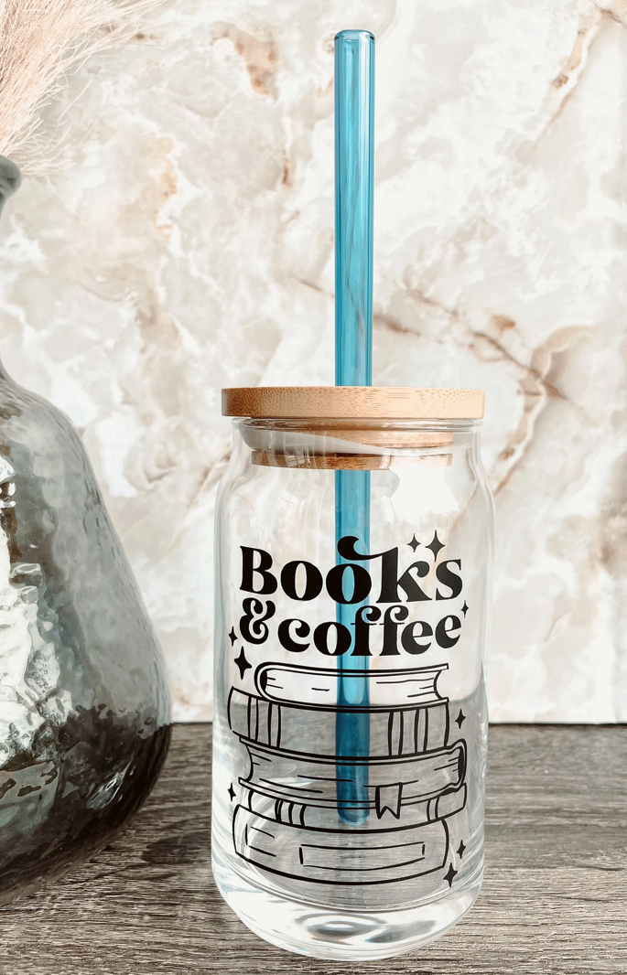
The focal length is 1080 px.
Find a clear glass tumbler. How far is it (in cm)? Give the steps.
Location: (353, 664)
Edges: (345, 957), (357, 387)
Size in pixels = sqrt((357 - 345)^2 + (957 - 387)^2) = 570 px
Actual size: about 15.1 cm
Distance from the camera = focal length * actual size / size in pixels = 1080 * 15.1 / 570 = 28.6 cm
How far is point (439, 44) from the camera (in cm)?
39.3
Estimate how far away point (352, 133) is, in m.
0.306
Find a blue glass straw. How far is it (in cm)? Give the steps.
Location: (353, 358)
Edges: (353, 30), (353, 820)
Size in pixels = 820 - 30 = 790 px
Actual size: about 22.4 cm
Distance from the camera = focal length * actual size / size in pixels = 1080 * 22.4 / 790 = 30.6 cm
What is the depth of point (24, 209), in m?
0.400
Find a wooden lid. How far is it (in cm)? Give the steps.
Location: (353, 401)
Edges: (222, 401), (481, 403)
Size in pixels = sqrt((481 - 222)^2 + (403 - 401)^2) = 259 px
Actual size: about 6.4 cm
Distance from the camera = focal length * actual size / size in pixels = 1080 * 6.4 / 259 = 26.7 cm
